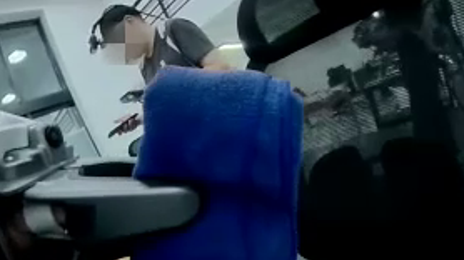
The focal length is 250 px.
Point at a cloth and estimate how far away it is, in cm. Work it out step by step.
Position in the image: (214, 179)
Edges: (135, 177), (299, 183)
Size in the image = √((299 - 135)² + (183 - 177)²) = 164 px
Physical size ≈ 9.0 cm
Distance = focal length × physical size / size in the image = 250 × 9.0 / 164 = 13.7 cm
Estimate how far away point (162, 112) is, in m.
0.127
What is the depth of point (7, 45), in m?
3.688
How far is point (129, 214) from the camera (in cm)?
12.7
